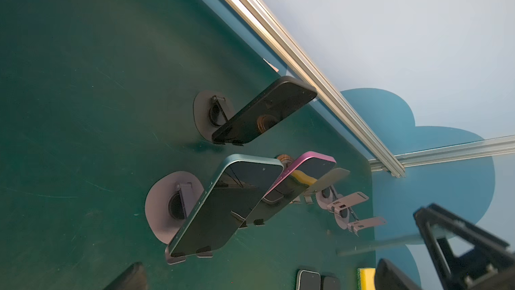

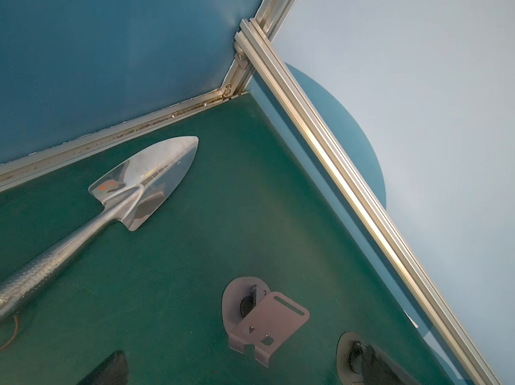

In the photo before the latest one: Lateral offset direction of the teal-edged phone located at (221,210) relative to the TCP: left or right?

left

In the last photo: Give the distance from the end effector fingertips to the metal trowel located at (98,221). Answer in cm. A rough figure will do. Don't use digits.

twenty-three centimetres

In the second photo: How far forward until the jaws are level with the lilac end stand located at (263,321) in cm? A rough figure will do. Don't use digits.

twelve centimetres

